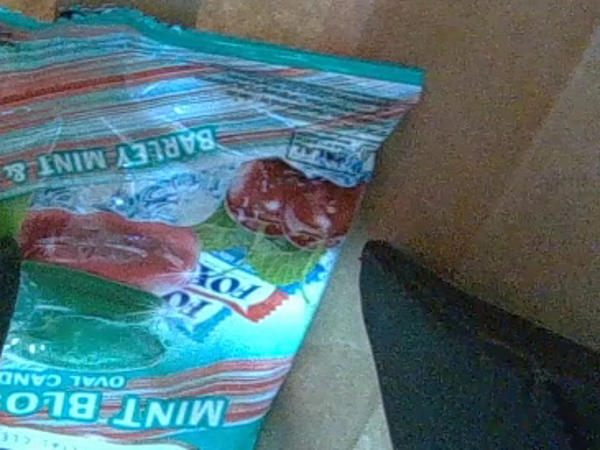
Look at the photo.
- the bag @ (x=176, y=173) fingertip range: 0.8in
